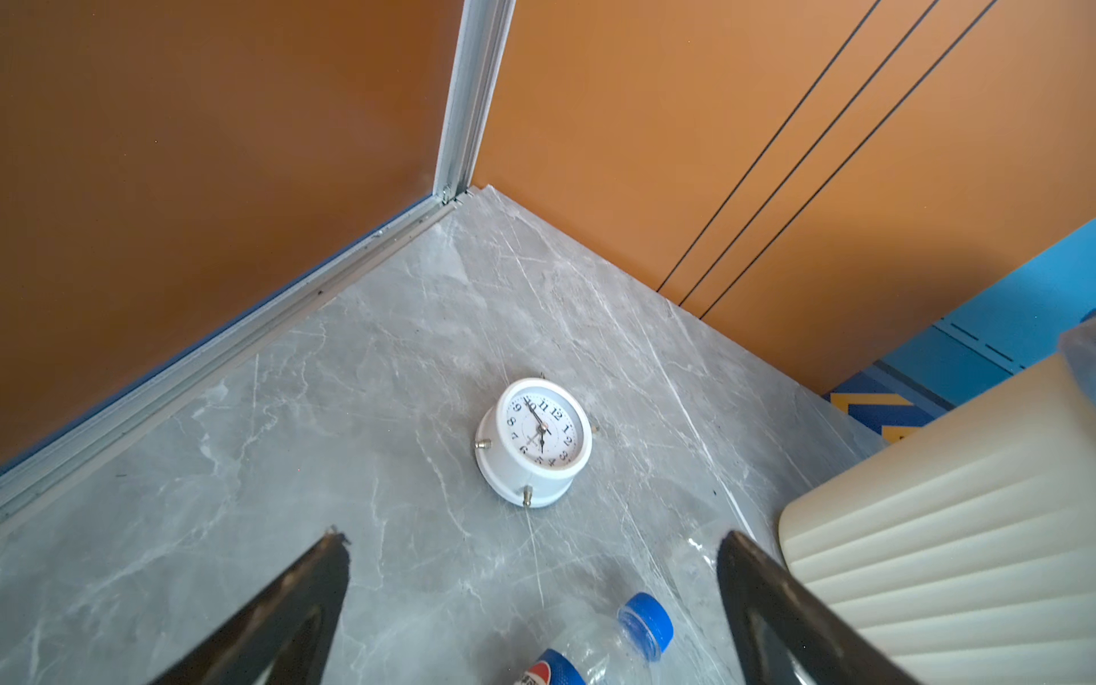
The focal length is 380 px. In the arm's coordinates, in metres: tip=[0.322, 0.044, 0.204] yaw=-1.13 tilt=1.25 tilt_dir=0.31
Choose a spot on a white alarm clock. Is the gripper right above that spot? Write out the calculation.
White alarm clock: at (534, 429)
Where the gripper would land: (411, 656)
Error right in the picture ≈ 0.061 m
Error up in the picture ≈ 0.129 m
Picture right, in the arm's axes = (cos(yaw), sin(yaw)) = (cos(-1.13), sin(-1.13)) = (0.427, -0.904)
Picture up, in the arm's axes = (-sin(yaw), cos(yaw)) = (0.904, 0.427)
Move = error right × picture right + error up × picture up = 0.061 × (0.427, -0.904) + 0.129 × (0.904, 0.427) = (0.143, 0.000) m
Goal = tip + move = (0.322, 0.044) + (0.143, 0.000) = (0.465, 0.044) m
Distance to move = √(0.143² + 0.000²) = 0.143 m
Lined up (within 0.02 m)? 0.143 ≥ 0.02, so no
